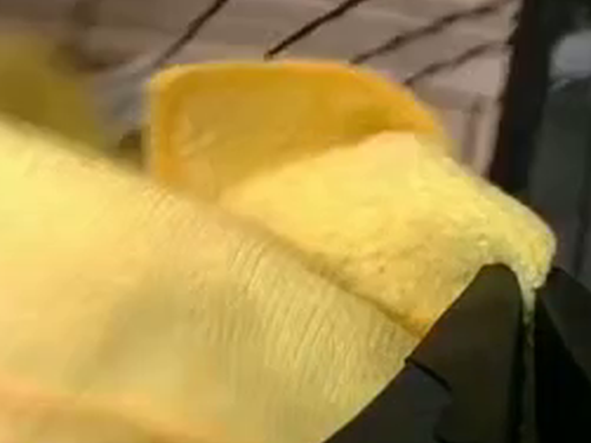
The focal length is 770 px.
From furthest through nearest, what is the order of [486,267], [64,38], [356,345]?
[64,38]
[356,345]
[486,267]

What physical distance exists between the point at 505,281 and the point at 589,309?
1.3 centimetres

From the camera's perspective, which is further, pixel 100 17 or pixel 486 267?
pixel 100 17

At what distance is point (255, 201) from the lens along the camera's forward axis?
0.138 meters

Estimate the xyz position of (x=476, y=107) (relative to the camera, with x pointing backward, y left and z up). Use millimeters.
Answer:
(-306, -75, 47)

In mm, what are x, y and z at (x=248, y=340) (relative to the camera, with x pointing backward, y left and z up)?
(-129, 7, -19)

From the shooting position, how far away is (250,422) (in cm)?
13.1

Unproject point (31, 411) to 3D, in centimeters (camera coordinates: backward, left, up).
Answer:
(-14.7, 4.5, -3.3)

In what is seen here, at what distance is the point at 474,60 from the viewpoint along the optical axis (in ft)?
0.987

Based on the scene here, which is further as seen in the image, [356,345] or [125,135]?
[125,135]

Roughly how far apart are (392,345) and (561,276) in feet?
0.108

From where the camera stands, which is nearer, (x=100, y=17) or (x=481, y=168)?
(x=100, y=17)

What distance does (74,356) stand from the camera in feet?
0.462

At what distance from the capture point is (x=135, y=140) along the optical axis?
254 mm

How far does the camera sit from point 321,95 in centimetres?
14.3

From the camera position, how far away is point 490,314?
85mm

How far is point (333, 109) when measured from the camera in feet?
0.472

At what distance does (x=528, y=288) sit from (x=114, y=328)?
73mm

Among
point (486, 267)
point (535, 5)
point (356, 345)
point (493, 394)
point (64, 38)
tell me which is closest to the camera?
point (493, 394)

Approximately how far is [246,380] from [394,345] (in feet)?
0.085

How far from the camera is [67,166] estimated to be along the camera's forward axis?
14.1 centimetres

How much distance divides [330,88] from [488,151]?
0.607 ft

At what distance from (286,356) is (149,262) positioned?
2.8cm
